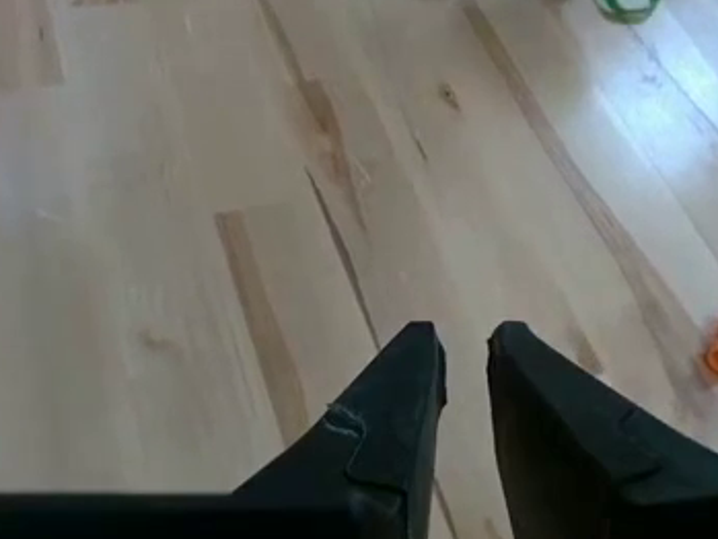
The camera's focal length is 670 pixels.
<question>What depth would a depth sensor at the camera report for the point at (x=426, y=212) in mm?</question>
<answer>About 292 millimetres</answer>
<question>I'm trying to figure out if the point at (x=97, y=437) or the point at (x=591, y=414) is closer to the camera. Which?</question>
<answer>The point at (x=591, y=414)</answer>
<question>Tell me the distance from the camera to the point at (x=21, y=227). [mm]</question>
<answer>About 257 millimetres</answer>
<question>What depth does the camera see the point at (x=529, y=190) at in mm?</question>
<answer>About 309 millimetres</answer>
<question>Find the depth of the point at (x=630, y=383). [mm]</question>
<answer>About 267 millimetres</answer>
